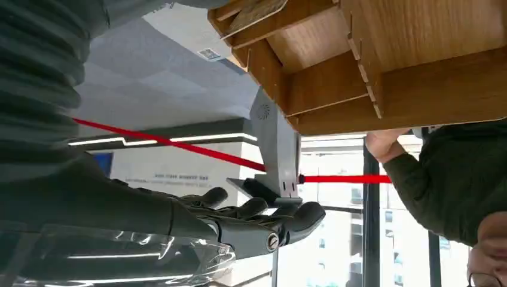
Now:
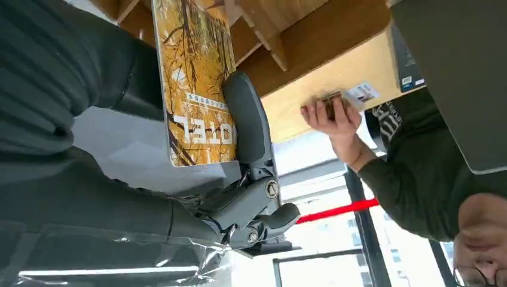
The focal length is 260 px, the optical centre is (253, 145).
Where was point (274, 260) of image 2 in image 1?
hidden
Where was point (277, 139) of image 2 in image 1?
hidden
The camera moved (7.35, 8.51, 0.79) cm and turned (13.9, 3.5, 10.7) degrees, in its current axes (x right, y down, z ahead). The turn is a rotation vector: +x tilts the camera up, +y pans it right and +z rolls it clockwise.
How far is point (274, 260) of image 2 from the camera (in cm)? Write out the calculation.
Same point in image 1: hidden, so can't triangulate
Depth by eye ≈ 347.4 cm
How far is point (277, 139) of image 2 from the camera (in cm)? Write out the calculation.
Same point in image 1: hidden, so can't triangulate
Depth by eye ≈ 69.8 cm
